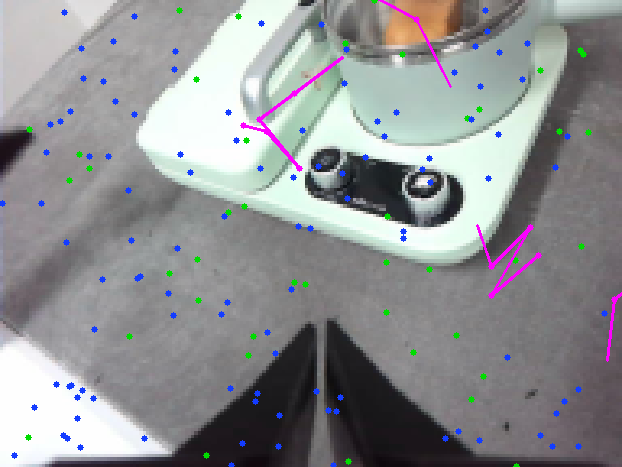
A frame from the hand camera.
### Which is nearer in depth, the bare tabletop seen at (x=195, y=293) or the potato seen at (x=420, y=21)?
potato

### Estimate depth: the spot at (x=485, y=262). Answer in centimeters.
35.0

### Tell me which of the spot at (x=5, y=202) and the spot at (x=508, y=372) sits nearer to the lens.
spot at (x=508, y=372)

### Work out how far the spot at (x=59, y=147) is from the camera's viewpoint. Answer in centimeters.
64.5

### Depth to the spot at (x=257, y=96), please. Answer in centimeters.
36.4

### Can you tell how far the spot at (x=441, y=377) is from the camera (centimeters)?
31.5

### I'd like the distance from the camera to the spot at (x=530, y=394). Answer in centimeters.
29.3

